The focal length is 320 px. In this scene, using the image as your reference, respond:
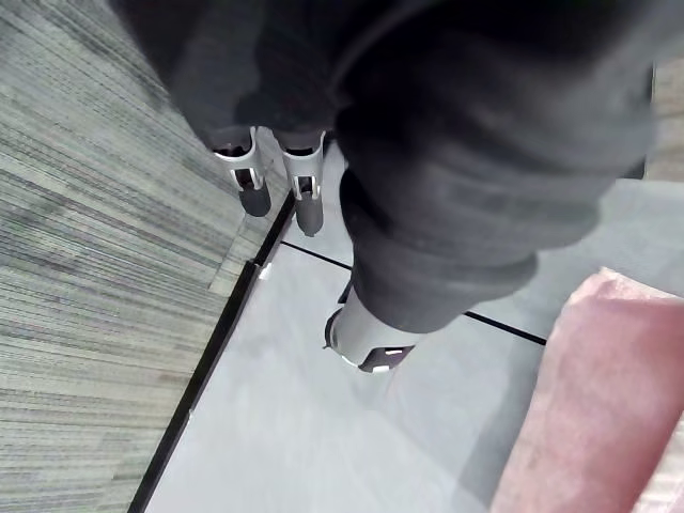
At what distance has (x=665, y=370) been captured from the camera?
262 mm

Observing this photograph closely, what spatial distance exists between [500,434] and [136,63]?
2.379 ft

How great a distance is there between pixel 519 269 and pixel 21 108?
0.647 meters

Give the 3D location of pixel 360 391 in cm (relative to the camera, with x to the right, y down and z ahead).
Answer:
(1.3, 17.9, 46.4)

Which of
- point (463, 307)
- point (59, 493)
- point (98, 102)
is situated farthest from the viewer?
point (59, 493)

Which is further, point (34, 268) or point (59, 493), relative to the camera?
point (59, 493)

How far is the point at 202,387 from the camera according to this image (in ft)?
2.226

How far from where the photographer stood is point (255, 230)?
72.5 cm

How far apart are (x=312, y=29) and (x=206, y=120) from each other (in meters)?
0.048

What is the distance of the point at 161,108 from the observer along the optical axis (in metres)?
0.541

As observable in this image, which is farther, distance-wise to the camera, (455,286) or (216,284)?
(216,284)

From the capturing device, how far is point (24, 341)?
1.641 feet

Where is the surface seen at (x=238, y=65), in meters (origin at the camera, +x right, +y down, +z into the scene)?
(-0.023, -0.041, 0.064)

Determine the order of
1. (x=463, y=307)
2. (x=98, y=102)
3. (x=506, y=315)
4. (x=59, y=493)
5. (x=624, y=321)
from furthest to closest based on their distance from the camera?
(x=59, y=493)
(x=98, y=102)
(x=506, y=315)
(x=624, y=321)
(x=463, y=307)

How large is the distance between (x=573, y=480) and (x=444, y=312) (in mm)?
311

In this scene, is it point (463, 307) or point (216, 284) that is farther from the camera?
point (216, 284)

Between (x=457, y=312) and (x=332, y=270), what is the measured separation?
51.3 centimetres

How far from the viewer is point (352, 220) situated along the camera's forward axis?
67mm

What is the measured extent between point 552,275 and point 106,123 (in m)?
0.672

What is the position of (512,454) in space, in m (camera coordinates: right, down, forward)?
(0.161, 0.187, 0.322)

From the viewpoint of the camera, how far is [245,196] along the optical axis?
17.1 cm

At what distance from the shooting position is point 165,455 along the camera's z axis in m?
0.670

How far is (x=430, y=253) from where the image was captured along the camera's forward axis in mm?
61
